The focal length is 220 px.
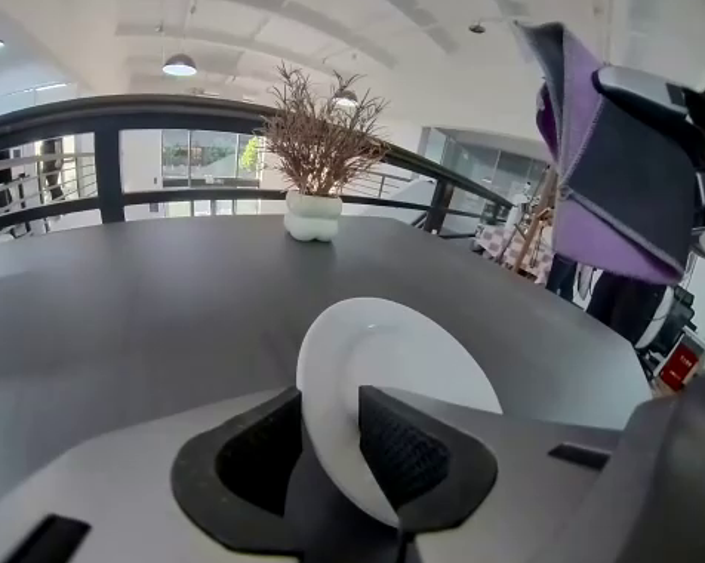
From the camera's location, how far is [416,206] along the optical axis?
3.712 ft

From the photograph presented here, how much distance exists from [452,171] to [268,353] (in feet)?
4.52

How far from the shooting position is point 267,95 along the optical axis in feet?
17.31

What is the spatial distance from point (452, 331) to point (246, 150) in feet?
26.99

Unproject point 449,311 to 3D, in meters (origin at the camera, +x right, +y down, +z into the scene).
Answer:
(0.120, 0.038, 0.269)

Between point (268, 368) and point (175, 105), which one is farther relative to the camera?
point (175, 105)

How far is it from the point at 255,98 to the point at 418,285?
7.85 m

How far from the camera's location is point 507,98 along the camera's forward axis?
2836 mm

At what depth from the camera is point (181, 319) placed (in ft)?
0.52

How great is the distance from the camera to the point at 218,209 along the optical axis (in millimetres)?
7169

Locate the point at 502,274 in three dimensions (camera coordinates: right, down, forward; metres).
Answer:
(0.355, -0.015, 0.484)

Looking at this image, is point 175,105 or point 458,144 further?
point 458,144

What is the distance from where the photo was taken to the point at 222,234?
342 millimetres

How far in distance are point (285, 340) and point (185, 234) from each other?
0.29 meters

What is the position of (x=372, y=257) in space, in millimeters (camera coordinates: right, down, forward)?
(35, -42, 387)

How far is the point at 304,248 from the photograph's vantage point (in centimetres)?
35.7

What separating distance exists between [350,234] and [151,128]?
524 millimetres

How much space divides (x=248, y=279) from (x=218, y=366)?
4.94 inches

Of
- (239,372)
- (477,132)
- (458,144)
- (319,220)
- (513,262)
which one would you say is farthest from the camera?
(458,144)

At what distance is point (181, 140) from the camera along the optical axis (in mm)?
4997

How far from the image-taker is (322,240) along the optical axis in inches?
15.93

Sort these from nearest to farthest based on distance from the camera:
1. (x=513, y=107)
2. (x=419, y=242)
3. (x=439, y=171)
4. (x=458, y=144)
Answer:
(x=419, y=242) < (x=439, y=171) < (x=513, y=107) < (x=458, y=144)

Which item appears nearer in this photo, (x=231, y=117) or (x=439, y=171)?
(x=231, y=117)
